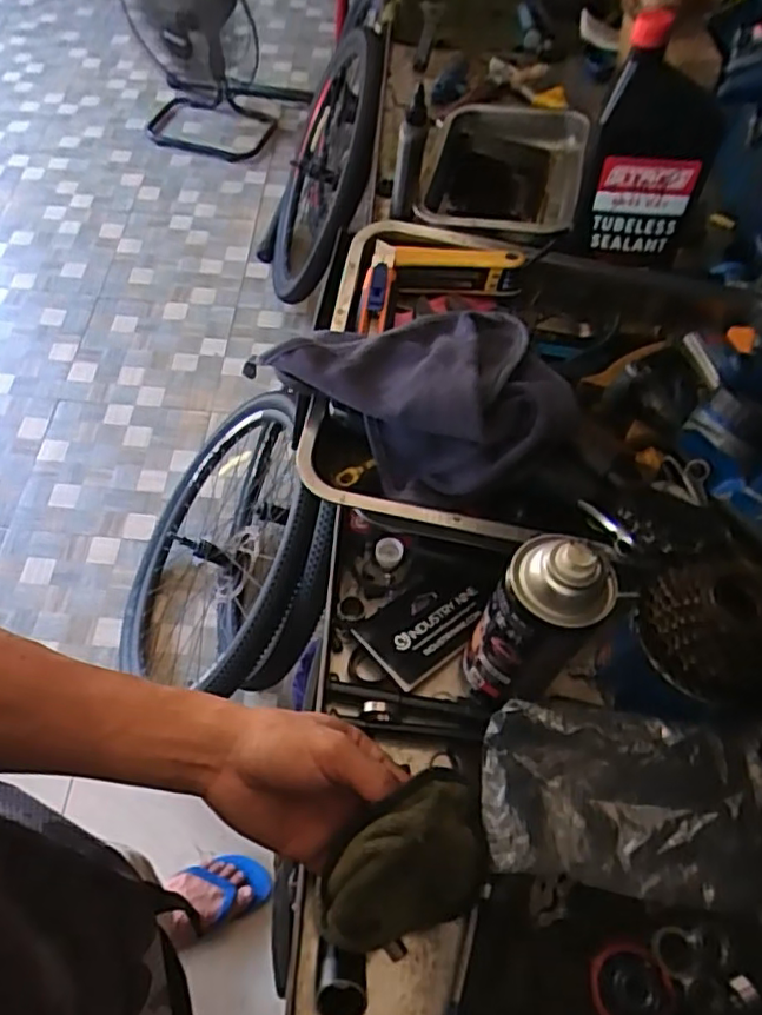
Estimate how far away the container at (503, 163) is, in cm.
87.6
